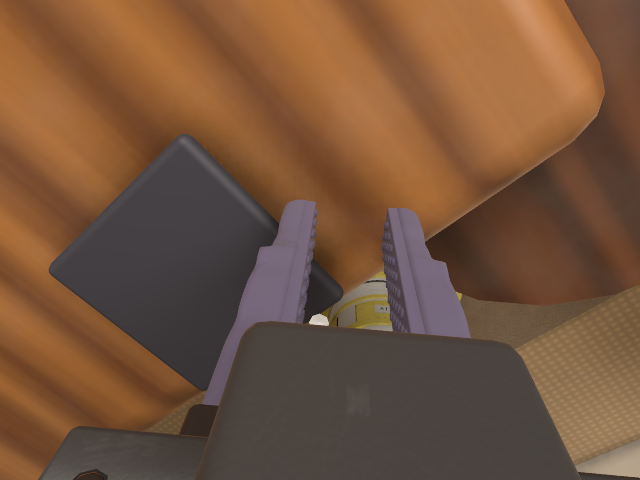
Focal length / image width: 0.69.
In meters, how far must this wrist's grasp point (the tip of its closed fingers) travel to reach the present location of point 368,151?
0.032

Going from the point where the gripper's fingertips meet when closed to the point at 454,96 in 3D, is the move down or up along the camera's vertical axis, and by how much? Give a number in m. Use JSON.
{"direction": "up", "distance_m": 0.047}

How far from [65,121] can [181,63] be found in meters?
0.055

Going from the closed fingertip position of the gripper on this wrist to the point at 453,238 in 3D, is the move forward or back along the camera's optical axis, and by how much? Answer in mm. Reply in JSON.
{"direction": "forward", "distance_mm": 92}

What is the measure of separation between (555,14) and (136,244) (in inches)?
6.91

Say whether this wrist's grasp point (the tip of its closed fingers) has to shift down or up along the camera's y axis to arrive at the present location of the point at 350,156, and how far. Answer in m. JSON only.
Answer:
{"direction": "up", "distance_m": 0.027}

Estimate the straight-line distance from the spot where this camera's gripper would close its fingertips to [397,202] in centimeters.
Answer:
3.0

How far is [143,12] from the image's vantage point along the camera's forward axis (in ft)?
0.521

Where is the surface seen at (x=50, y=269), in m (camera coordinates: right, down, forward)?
(-0.111, 0.012, 0.186)

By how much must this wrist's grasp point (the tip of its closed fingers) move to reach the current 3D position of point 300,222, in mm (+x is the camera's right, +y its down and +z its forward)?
(-17, 0, -22)

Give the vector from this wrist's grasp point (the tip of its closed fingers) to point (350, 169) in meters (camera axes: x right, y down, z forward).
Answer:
(0.001, -0.023, 0.013)

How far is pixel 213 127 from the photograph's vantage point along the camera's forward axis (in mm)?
177

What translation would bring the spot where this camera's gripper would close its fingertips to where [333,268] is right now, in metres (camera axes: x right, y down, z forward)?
(-0.005, 0.019, 0.035)

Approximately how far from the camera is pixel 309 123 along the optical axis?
0.174 metres

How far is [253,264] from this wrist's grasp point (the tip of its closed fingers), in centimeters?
4.2

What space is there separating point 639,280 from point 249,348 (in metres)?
0.295

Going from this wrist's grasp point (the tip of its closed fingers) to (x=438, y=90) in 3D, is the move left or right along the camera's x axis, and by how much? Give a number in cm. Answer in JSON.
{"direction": "right", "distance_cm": 3.3}

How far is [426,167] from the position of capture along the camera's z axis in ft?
0.588

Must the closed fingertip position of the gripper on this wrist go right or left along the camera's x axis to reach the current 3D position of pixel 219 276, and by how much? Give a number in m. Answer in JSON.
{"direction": "left", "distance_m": 0.052}

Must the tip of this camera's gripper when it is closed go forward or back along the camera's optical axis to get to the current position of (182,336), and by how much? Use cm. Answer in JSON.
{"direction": "forward", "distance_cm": 2.9}
